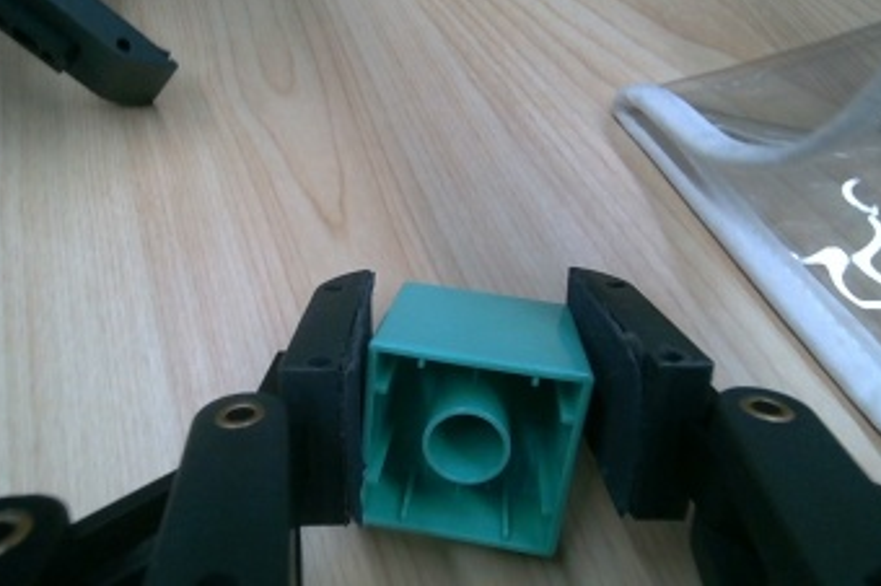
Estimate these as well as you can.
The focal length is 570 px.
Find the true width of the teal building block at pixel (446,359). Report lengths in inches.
1.1

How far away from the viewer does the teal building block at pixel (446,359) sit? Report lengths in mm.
73

